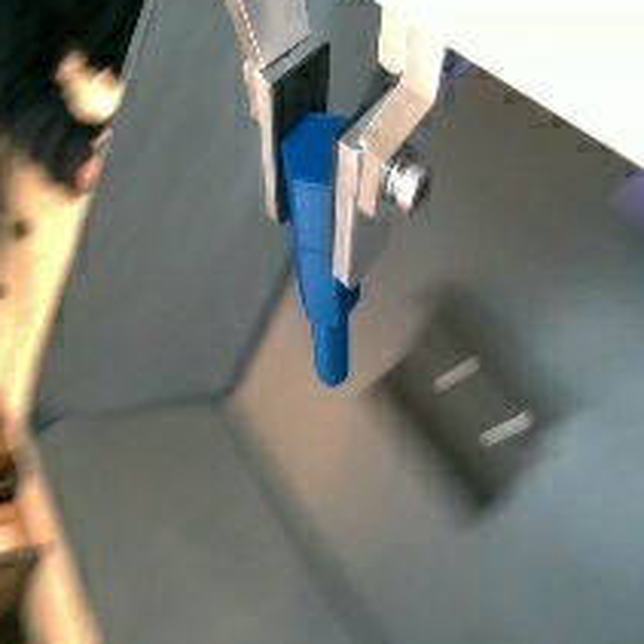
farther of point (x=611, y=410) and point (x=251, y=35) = point (x=611, y=410)
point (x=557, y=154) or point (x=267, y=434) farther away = point (x=267, y=434)
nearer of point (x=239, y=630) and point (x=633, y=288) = point (x=633, y=288)
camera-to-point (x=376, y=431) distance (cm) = 45
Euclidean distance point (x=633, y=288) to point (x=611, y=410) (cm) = 7
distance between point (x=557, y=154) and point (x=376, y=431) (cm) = 23
